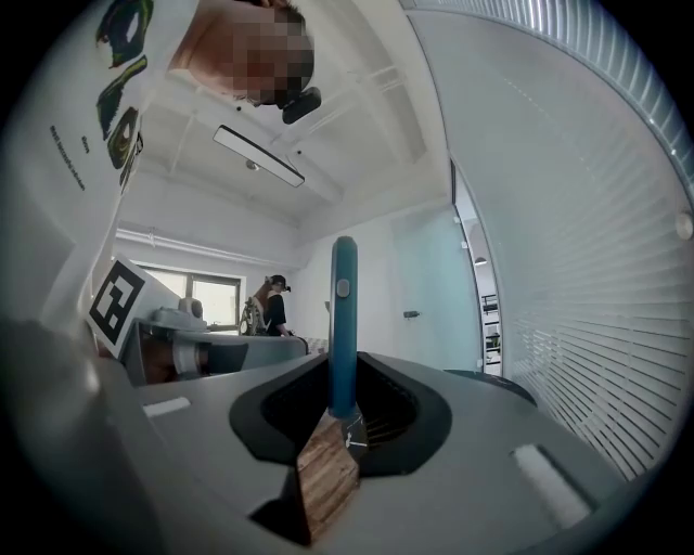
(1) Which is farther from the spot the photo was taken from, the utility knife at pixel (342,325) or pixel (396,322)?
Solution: Pixel (396,322)
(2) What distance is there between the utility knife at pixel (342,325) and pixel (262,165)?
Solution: Approx. 2.37 meters
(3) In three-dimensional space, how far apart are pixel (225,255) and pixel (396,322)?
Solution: Approx. 2.87 meters
